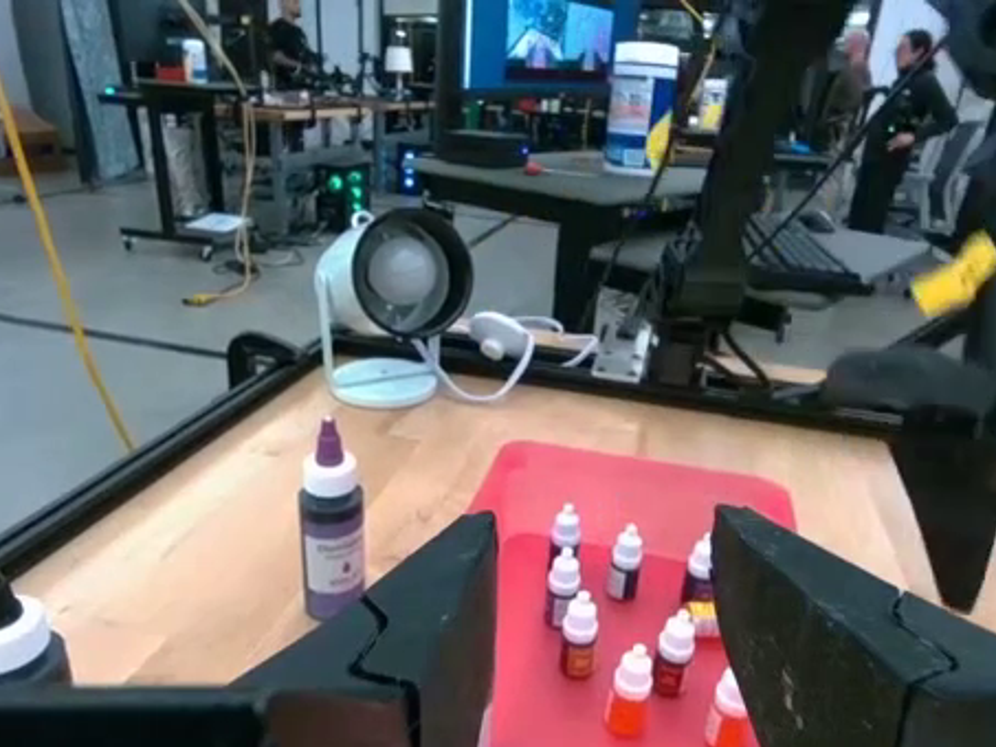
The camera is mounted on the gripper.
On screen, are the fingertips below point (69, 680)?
no
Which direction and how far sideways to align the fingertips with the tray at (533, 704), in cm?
left by 1.1 centimetres
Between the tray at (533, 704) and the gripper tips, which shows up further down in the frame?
the tray at (533, 704)
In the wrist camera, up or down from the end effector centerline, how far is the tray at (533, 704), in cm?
down by 21.5 centimetres
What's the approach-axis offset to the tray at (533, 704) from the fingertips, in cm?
19.4 centimetres
